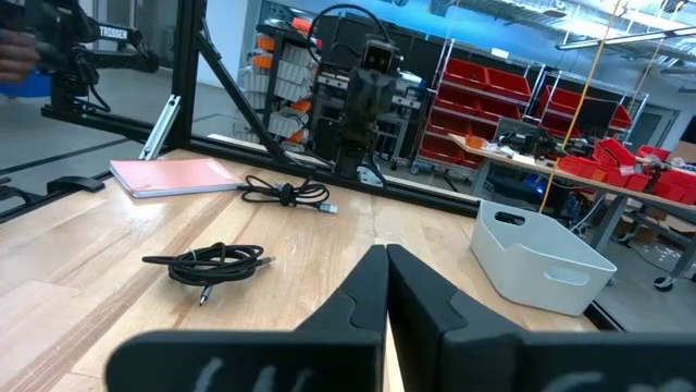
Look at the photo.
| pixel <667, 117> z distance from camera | 4.47 m. |
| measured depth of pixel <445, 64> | 3.96 m. |
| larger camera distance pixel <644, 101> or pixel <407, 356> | Pixel <644, 101>. |
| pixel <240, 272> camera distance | 0.34 m. |
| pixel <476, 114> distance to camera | 4.03 m. |
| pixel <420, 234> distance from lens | 0.60 m. |
